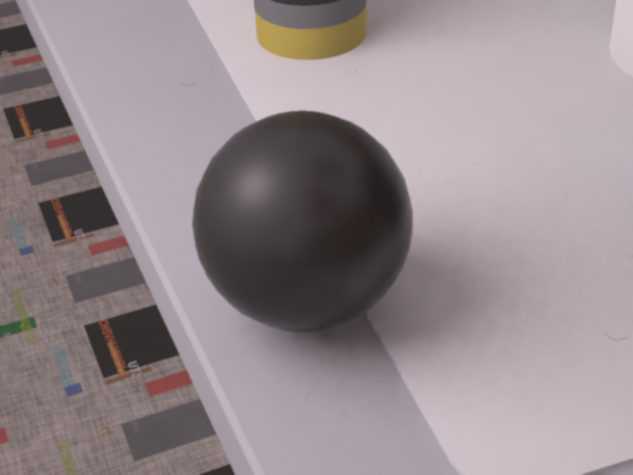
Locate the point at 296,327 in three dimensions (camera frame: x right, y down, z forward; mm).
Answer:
(-6, 26, 324)

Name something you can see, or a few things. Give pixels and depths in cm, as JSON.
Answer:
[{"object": "ball", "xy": [303, 221], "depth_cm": 30.3}]

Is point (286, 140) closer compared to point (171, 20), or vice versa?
point (286, 140)

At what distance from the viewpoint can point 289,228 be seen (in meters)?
0.30

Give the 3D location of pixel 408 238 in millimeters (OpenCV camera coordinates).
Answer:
(27, 0, 326)

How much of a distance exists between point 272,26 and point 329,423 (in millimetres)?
218

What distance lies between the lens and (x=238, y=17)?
0.52 m

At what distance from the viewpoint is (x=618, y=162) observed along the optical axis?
412mm

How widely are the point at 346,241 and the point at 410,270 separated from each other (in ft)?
0.22

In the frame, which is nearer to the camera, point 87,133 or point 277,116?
point 277,116

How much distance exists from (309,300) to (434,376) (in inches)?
1.86

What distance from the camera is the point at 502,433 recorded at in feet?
1.02

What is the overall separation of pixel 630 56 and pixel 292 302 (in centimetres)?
22.0

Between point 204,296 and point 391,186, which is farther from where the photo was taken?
point 204,296

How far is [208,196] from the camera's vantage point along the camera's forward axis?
1.040 ft

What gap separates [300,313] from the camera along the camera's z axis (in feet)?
1.04

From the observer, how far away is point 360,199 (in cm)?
30.7

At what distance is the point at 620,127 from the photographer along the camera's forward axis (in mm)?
431
